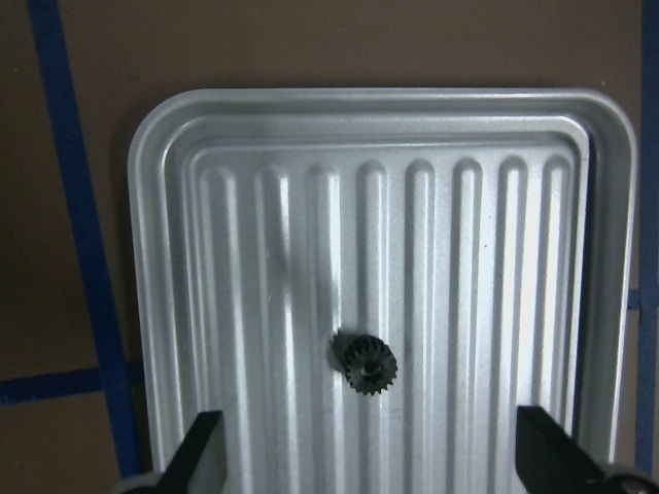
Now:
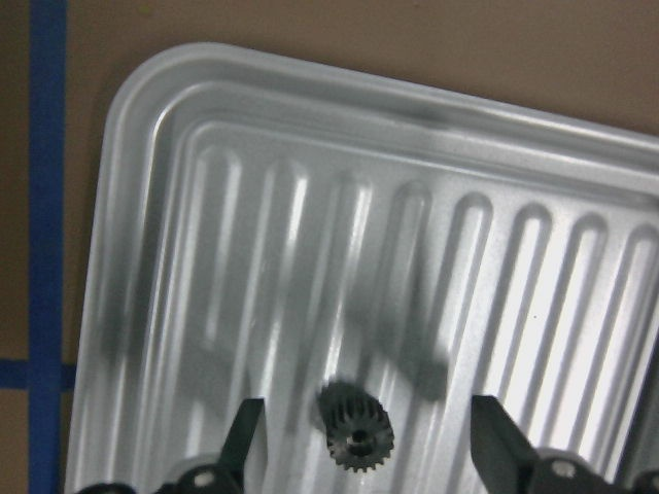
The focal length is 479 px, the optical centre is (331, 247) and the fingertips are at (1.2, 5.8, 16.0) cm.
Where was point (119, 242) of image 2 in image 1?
[154, 257]
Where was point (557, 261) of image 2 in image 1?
[492, 200]
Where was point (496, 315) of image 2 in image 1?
[455, 251]
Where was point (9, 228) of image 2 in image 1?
[63, 266]
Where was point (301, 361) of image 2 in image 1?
[312, 320]
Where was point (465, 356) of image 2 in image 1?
[438, 288]
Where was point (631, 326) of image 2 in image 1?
[562, 237]
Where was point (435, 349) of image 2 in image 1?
[414, 288]
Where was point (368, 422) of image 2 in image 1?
[374, 353]
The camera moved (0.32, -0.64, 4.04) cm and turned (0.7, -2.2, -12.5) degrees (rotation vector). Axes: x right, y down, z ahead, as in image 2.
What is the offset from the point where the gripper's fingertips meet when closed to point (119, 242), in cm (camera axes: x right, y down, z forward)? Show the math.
In image 1: (154, 257)
Lens distortion: small
Without the rotation = (154, 257) rotated by (-0.7, 2.2, 12.5) degrees = (176, 227)
Disparity in x = 176 - 119 = 57 px
Pixels from centre = 176 - 331 = -155 px
Depth = (focal length * move right - pixels from centre * move ahead) / disparity = (479 * 0.32 - (-155) * 4.04) / 57 = (153.28 - (-626.2)) / 57 = 779.48 / 57 = 13.7 cm
Right of the camera = (x - centre x) * depth / focal length = (119 - 331) * 13.7 / 479 = -6.1 cm
Down from the camera = (y - centre y) * depth / focal length = (242 - 247) * 13.7 / 479 = -0.1 cm
From the fingertips = (right, down, depth) - fingertips = (-6.1, -0.1, 13.7) - (1.2, 5.8, 16.0) = (-7.3, -5.9, -2.3) cm
Would the fingertips close on that exact spot? no
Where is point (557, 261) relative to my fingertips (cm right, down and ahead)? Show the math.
In image 1: (492, 200)
Lens distortion: small
Without the rotation = (492, 200) rotated by (-0.7, 2.2, 12.5) degrees = (518, 244)
Disparity in x = 518 - 557 = -39 px
Pixels from centre = 518 - 331 = 187 px
Depth = (focal length * move right - pixels from centre * move ahead) / disparity = (479 * 0.32 - 187 * 4.04) / (-39) = (153.28 - 755.48) / (-39) = -602.2 / (-39) = 15.4 cm
Right of the camera = (x - centre x) * depth / focal length = (557 - 331) * 15.4 / 479 = 7.3 cm
Down from the camera = (y - centre y) * depth / focal length = (261 - 247) * 15.4 / 479 = 0.5 cm
From the fingertips = (right, down, depth) - fingertips = (7.3, 0.5, 15.4) - (1.2, 5.8, 16.0) = (6.1, -5.3, -0.6) cm
Would the fingertips close on that exact spot? no
